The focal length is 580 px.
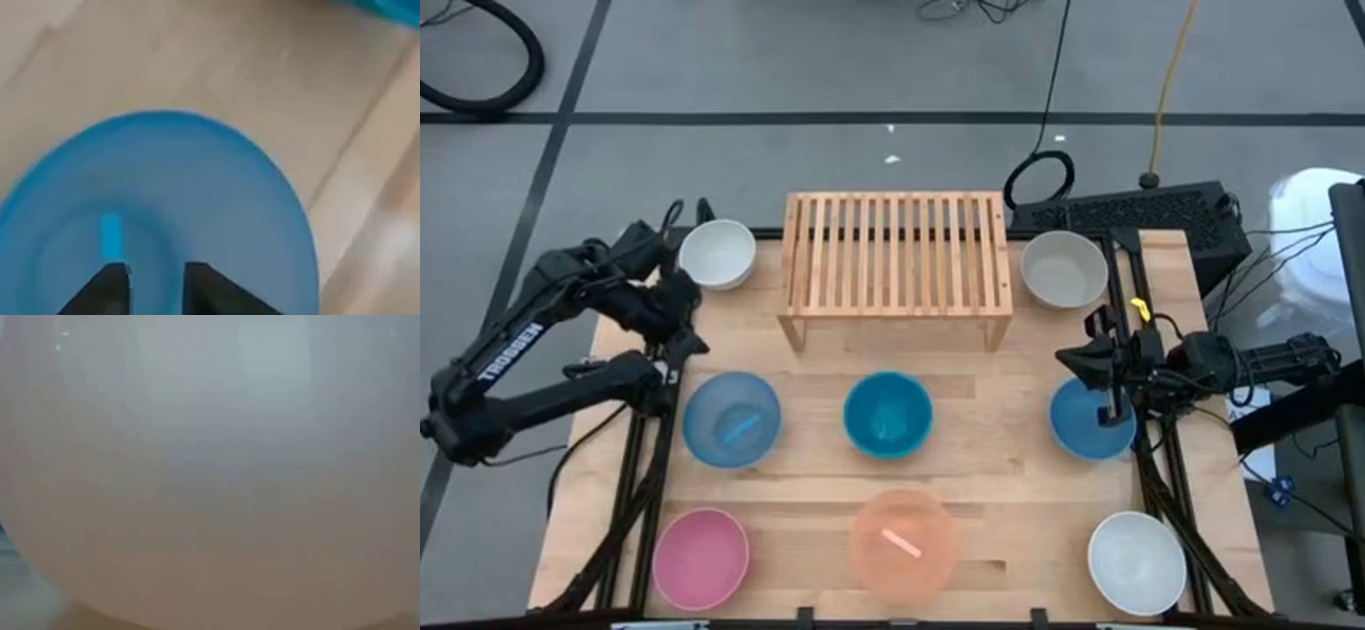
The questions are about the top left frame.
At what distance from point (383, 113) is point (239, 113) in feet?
0.41

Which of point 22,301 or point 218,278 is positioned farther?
point 22,301

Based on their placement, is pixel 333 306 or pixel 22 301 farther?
pixel 333 306

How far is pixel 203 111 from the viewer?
0.34 m

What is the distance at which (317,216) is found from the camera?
387mm

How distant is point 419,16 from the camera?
13.61 inches

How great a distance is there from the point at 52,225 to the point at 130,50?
10.2 centimetres

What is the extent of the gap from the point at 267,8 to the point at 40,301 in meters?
0.22

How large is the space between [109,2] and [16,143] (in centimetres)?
9.0

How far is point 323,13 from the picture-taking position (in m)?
0.39

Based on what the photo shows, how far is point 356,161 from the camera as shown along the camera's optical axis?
16.03 inches

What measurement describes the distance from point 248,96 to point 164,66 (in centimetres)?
5.9

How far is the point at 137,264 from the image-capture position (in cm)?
30.9

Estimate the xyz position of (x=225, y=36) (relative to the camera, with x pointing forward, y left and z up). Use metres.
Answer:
(0.346, -0.007, 0.070)

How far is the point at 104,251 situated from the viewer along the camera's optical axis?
29.8 centimetres

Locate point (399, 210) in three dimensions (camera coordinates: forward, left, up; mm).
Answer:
(431, -131, -38)

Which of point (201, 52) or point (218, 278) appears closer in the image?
point (218, 278)

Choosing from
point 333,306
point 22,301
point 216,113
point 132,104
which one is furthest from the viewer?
point 333,306

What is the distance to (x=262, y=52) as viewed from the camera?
362 mm

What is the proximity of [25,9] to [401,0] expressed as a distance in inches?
9.08

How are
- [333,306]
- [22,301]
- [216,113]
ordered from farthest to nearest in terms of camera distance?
[333,306], [216,113], [22,301]

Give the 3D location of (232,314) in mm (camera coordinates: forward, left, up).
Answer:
(81, -3, -22)

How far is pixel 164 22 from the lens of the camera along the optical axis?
32.2 cm
